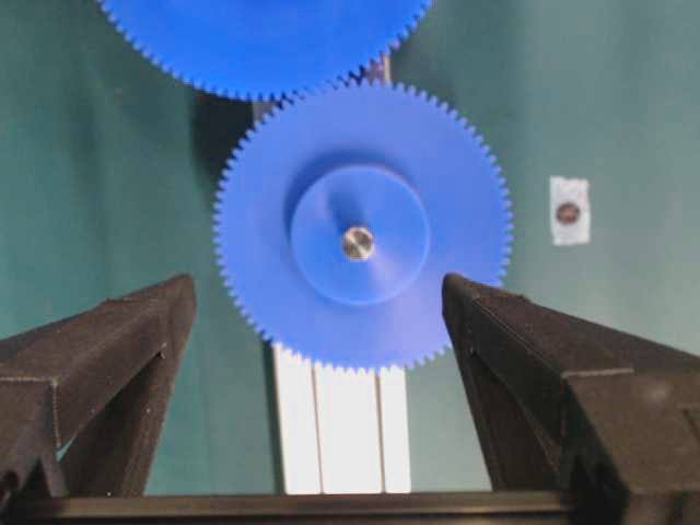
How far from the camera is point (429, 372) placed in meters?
0.346

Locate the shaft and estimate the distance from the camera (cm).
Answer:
(359, 243), 25.6 cm

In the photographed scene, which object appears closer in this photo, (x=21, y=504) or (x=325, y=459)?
(x=21, y=504)

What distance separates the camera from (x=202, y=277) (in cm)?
34.6

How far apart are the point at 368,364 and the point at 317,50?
0.130 m

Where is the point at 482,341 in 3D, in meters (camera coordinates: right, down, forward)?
(0.029, 0.017, 0.136)

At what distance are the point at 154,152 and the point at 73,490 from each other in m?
0.237

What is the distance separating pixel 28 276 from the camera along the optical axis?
1.155 feet

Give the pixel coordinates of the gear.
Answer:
(329,164)

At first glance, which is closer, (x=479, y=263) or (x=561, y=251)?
(x=479, y=263)

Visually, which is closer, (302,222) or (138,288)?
(302,222)

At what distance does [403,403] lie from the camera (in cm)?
33.1

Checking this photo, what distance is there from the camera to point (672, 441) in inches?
3.52

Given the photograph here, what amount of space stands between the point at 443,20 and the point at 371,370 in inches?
6.31

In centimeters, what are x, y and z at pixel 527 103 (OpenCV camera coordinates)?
(8.8, -7.1, 32.0)

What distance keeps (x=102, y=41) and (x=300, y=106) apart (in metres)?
0.117

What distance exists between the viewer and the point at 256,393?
35.6 cm

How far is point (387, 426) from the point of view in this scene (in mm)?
332

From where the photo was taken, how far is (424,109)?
0.273 m
